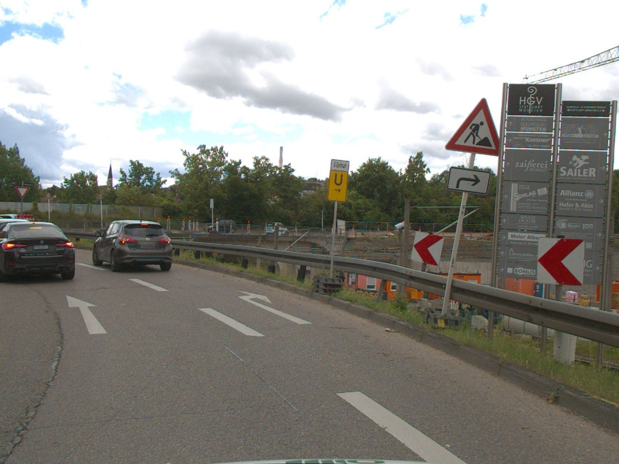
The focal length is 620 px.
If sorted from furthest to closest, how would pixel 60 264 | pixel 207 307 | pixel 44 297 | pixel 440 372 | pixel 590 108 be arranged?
pixel 60 264 → pixel 44 297 → pixel 207 307 → pixel 590 108 → pixel 440 372

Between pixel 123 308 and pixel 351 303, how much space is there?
163 inches

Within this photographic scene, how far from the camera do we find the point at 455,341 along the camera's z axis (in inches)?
306

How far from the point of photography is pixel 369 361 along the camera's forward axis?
711 cm

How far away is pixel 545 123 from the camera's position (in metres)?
8.41

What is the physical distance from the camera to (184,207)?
255 feet

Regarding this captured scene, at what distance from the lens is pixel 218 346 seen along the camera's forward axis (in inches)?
312

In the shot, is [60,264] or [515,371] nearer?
[515,371]

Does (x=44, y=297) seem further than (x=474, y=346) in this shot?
Yes

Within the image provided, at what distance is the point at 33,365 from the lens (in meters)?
6.81

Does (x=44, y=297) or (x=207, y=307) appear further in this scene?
(x=44, y=297)

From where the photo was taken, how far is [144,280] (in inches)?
660

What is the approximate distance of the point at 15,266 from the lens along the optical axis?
15.0 meters

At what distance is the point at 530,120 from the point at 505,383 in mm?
3582

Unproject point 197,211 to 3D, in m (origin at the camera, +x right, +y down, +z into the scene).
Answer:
(-13.90, -2.46, 77.63)

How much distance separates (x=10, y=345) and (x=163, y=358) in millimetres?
2186

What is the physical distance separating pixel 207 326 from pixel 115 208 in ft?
217

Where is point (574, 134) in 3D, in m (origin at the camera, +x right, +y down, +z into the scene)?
(3.52, -1.24, 8.34)

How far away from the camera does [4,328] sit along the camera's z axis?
918cm

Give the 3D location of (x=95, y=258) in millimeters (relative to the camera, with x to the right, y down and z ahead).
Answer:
(-8594, 1037, 25011)

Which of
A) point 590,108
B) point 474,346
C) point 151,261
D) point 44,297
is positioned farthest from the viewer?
point 151,261

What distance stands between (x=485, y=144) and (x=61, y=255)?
1127 centimetres

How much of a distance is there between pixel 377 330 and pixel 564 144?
359 centimetres
